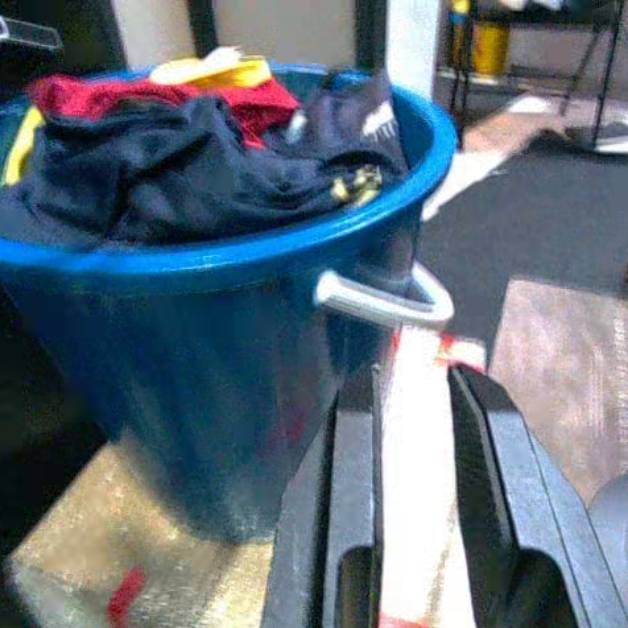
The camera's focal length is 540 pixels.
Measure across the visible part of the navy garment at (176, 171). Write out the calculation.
Actual size ≈ 21.9 cm
Opposite edges: (15, 185), (383, 154)
Apparent size = √((383 − 15)² + (185 − 154)²) = 369 px
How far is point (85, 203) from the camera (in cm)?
28.9
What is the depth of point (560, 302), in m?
1.028
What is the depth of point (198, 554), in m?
0.424
